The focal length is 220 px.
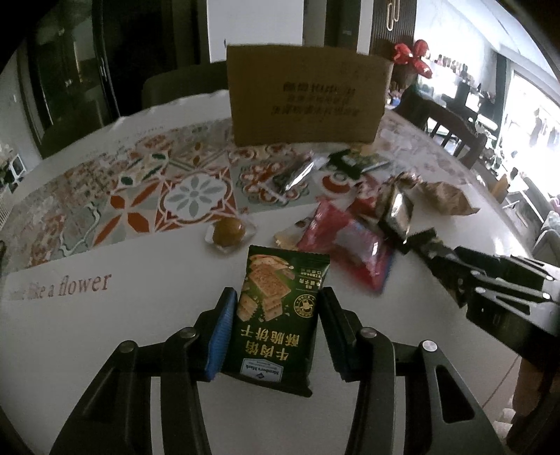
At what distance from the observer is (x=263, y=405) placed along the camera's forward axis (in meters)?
0.104

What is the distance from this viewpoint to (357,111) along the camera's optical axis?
0.854ft

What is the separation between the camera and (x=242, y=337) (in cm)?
9.4

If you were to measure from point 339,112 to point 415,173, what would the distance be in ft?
0.477

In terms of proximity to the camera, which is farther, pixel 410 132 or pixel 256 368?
pixel 410 132

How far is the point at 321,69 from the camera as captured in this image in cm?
20.6

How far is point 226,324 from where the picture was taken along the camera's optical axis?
3.57 inches

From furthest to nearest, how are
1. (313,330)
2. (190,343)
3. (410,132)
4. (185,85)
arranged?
(185,85) > (410,132) > (313,330) > (190,343)

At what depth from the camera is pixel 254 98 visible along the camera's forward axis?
0.231 meters

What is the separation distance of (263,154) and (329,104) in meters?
0.118

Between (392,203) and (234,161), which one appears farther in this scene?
(234,161)

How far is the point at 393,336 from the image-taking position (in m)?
0.130

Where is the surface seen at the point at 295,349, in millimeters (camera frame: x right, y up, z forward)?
(9, -52, 92)

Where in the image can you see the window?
(525, 116)

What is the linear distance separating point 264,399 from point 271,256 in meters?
0.093

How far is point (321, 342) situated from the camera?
0.131 m

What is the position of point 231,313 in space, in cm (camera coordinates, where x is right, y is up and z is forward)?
(-2.2, -3.7, 10.0)

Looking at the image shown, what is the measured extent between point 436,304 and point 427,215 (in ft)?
0.379
